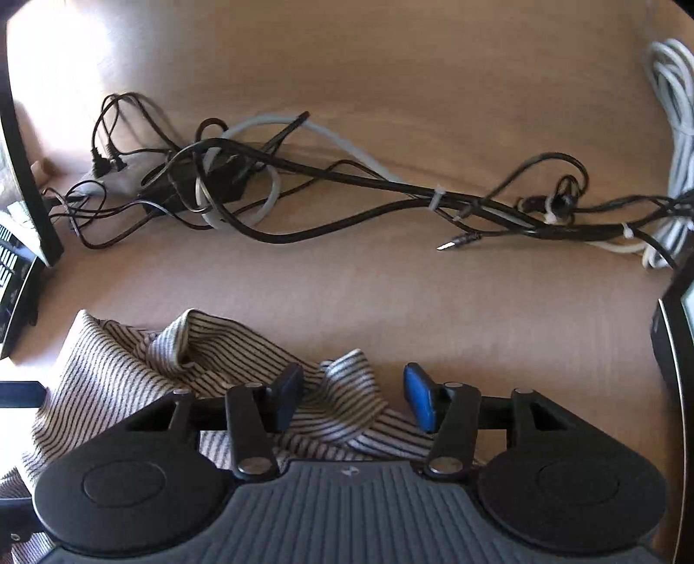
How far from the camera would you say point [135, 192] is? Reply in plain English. About 30.6 centimetres from the camera.
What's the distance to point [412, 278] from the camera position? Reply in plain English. It's roughly 20.6 centimetres from the lens.
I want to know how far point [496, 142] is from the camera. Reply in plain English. Approximately 20.1 centimetres.
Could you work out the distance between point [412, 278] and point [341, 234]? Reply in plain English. Around 6.4 centimetres, point to point.
